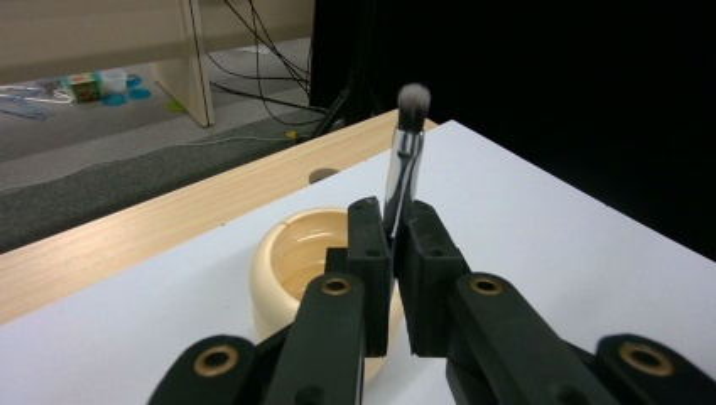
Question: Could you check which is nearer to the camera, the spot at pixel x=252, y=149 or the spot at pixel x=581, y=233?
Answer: The spot at pixel x=581, y=233

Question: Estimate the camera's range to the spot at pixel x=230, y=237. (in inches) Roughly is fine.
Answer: 14 in

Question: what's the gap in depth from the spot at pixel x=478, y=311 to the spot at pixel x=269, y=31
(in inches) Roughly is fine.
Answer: 60 in

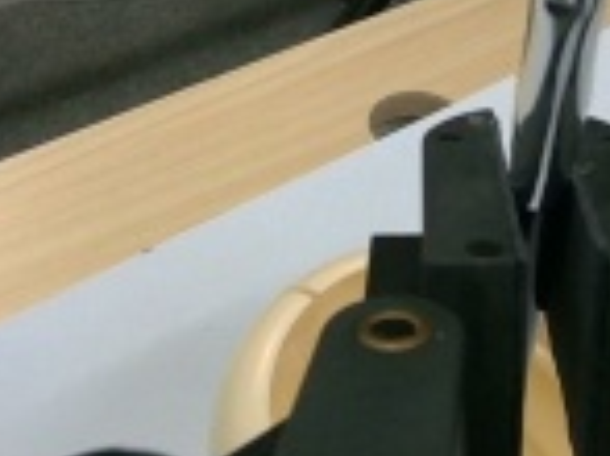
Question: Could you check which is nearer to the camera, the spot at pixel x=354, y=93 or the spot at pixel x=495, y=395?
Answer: The spot at pixel x=495, y=395

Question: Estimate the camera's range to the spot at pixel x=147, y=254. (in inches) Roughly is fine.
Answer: 14 in

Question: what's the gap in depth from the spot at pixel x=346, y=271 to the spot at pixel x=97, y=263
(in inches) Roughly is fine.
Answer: 6 in

